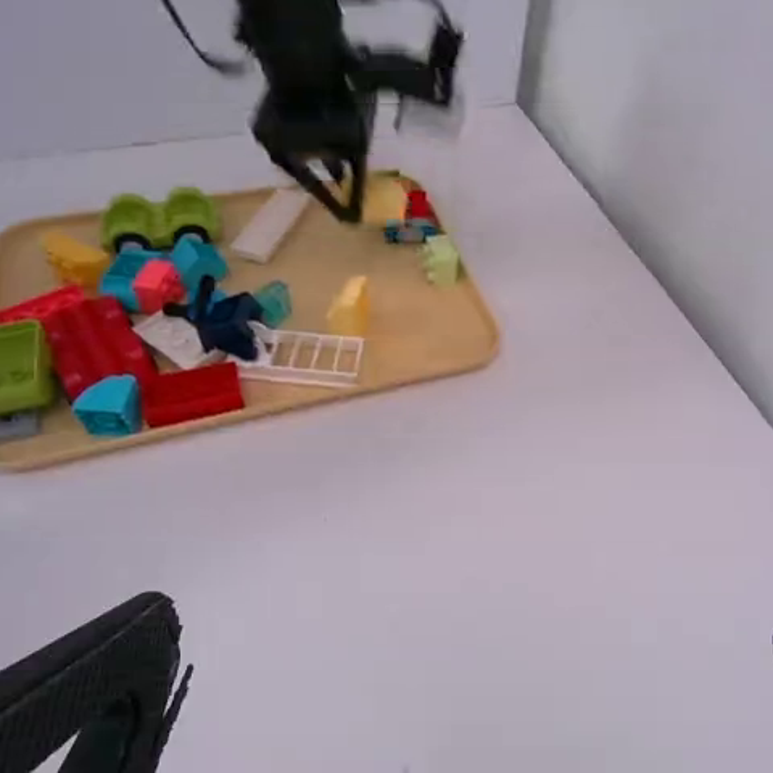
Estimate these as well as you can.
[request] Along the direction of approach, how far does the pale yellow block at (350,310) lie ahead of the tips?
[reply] ~39.5 centimeters
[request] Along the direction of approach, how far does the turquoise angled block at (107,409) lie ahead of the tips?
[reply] ~29.0 centimeters
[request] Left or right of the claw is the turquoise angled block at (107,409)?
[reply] Left
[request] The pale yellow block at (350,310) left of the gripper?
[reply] Yes
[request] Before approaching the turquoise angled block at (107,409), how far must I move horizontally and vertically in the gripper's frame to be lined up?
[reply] Left by 24.3 centimeters, then down by 11.4 centimeters
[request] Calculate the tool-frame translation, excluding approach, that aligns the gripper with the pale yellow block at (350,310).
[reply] Left by 10.1 centimeters, then down by 8.1 centimeters
